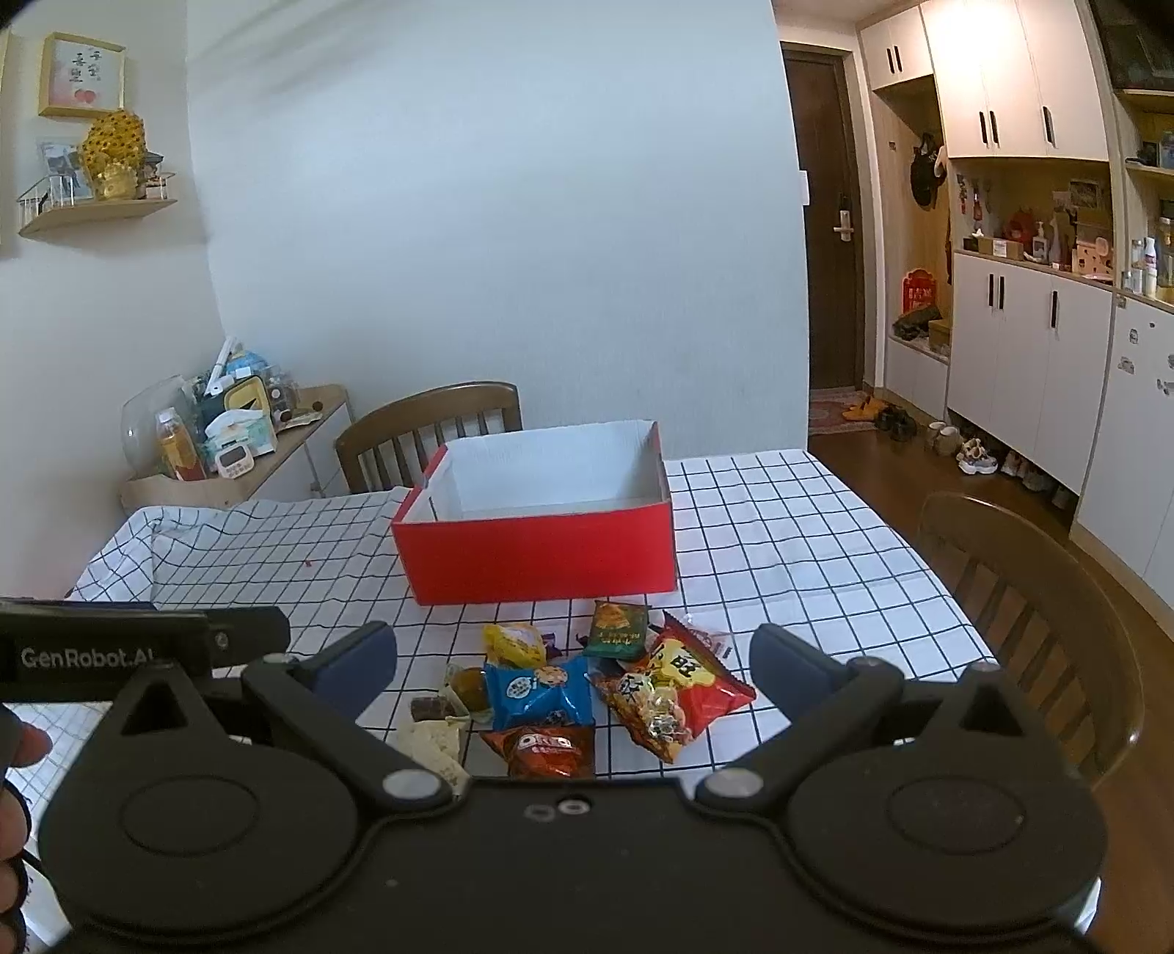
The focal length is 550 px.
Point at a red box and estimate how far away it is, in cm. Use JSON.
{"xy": [483, 544], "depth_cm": 52.7}
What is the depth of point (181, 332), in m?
1.092
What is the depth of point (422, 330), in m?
1.346
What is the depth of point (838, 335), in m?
2.932
